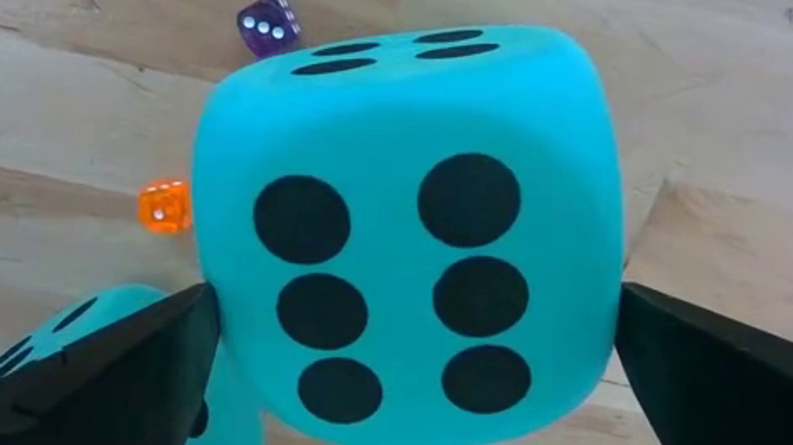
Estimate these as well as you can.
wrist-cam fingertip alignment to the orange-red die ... Left by 75 mm / up by 0 mm
